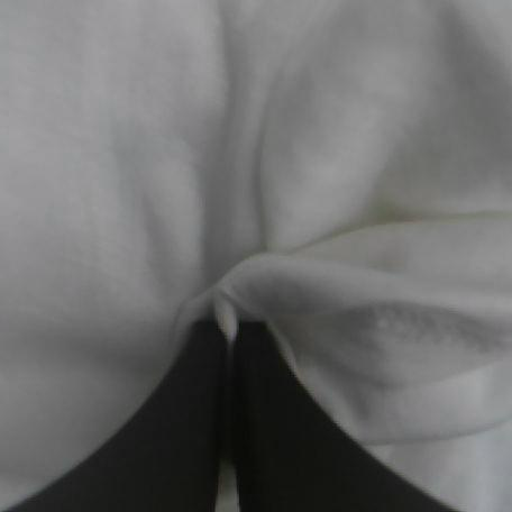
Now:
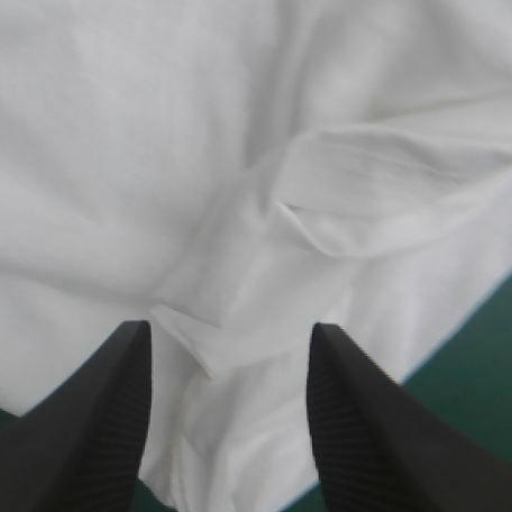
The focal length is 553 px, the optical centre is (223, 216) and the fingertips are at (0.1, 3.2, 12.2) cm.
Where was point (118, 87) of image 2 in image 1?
[6, 181]
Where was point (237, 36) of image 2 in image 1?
[167, 99]
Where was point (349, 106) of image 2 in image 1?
[338, 203]
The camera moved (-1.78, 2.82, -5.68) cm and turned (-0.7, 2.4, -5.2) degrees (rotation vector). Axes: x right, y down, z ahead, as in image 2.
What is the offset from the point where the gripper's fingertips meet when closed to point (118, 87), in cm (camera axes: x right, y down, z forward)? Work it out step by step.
Match in image 1: (6, 181)
Lens distortion: small
Corrected for the turn = (6, 181) rotated by (0.7, -2.4, 5.2) degrees = (-17, 153)
Disparity in x = -17 − 118 = -135 px
Pixels from centre = -17 − 223 = -240 px
Depth = (focal length × move right − pixels from centre × move ahead) ÷ disparity = (553 × (-1.78) − (-240) × (-5.68)) ÷ (-135) = (-984.34 − 1363.2) ÷ (-135) = -2347.54 ÷ (-135) = 17.4 cm
Right of the camera = (x − centre x) × depth ÷ focal length = (118 − 223) × 17.4 ÷ 553 = -3.3 cm
Down from the camera = (y − centre y) × depth ÷ focal length = (87 − 216) × 17.4 ÷ 553 = -4.1 cm
Offset = (right, down, depth) − fingertips = (-3.3, -4.1, 17.4) − (0.1, 3.2, 12.2) = (-3.4, -7.3, 5.2) cm
Between the fingers? no
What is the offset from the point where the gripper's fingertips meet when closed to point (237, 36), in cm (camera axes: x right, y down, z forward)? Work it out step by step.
Match in image 1: (167, 99)
Lens distortion: small
Corrected for the turn = (167, 99) rotated by (0.7, -2.4, 5.2) degrees = (155, 86)
Disparity in x = 155 − 237 = -82 px
Pixels from centre = 155 − 223 = -68 px
Depth = (focal length × move right − pixels from centre × move ahead) ÷ disparity = (553 × (-1.78) − (-68) × (-5.68)) ÷ (-82) = (-984.34 − 386.24) ÷ (-82) = -1370.58 ÷ (-82) = 16.7 cm
Right of the camera = (x − centre x) × depth ÷ focal length = (237 − 223) × 16.7 ÷ 553 = 0.4 cm
Down from the camera = (y − centre y) × depth ÷ focal length = (36 − 216) × 16.7 ÷ 553 = -5.4 cm
Offset = (right, down, depth) − fingertips = (0.4, -5.4, 16.7) − (0.1, 3.2, 12.2) = (0.3, -8.6, 4.5) cm
Between the fingers? no
